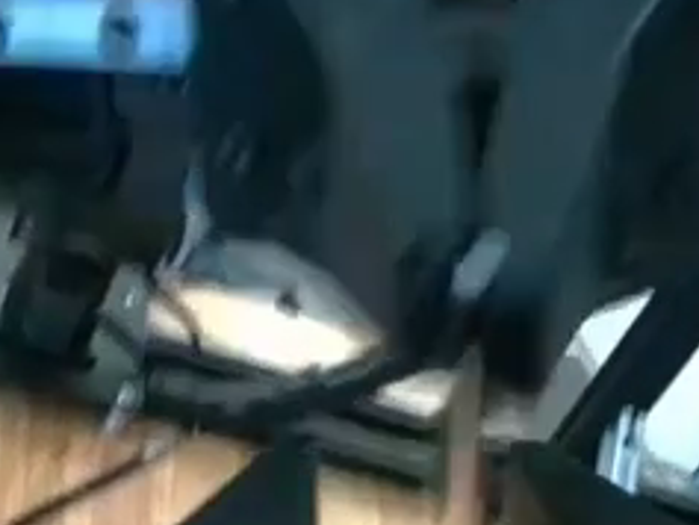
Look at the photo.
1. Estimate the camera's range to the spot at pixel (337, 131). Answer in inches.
3.8 in
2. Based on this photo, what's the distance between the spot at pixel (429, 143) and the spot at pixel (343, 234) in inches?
0.6 in
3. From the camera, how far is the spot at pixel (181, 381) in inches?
23.3 in
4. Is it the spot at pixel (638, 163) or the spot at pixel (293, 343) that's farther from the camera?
the spot at pixel (293, 343)
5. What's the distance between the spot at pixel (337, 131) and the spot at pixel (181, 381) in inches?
20.2 in
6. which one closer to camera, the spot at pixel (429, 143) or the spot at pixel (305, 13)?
the spot at pixel (429, 143)
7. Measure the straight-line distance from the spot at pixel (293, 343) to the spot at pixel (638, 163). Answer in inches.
23.4 in
